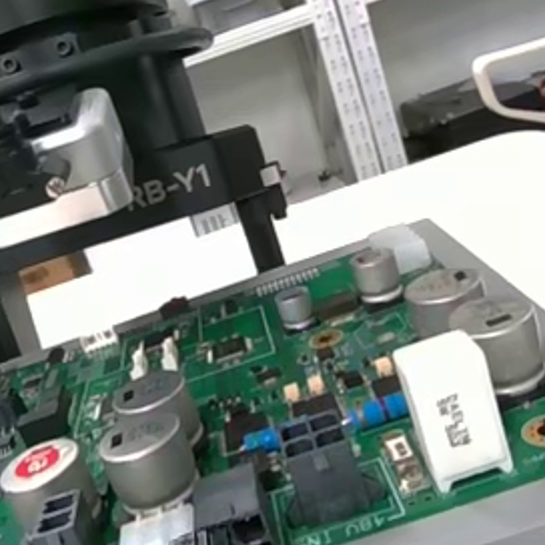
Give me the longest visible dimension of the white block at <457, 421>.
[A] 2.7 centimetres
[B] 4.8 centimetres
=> [A] 2.7 centimetres
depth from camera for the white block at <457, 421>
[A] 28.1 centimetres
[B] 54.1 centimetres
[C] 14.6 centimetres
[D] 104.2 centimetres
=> [C] 14.6 centimetres
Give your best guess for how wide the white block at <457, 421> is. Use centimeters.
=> 1.6 centimetres.
